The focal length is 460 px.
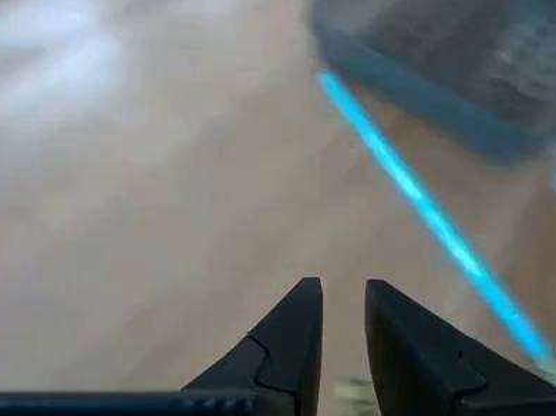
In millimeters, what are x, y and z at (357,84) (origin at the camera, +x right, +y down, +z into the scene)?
(41, -63, 236)

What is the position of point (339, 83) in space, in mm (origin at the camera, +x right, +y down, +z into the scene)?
(31, -64, 236)

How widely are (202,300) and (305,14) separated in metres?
0.18

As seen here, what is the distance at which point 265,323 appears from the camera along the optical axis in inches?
3.17

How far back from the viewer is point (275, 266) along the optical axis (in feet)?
0.58

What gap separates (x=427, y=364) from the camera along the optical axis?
0.214 ft

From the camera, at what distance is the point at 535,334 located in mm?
164

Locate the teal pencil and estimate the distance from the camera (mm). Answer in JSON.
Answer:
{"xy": [432, 220], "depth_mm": 191}

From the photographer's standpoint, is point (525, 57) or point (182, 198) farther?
point (525, 57)

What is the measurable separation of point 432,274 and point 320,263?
45 millimetres

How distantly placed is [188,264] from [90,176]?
0.06m

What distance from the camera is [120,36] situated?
0.25 meters

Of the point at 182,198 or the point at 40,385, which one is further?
the point at 182,198

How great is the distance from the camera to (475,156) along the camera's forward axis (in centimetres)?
21.2

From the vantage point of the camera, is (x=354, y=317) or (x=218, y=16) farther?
(x=218, y=16)

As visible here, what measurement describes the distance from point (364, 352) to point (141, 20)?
20.8 centimetres

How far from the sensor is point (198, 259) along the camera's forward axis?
0.18m

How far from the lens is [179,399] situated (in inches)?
1.41
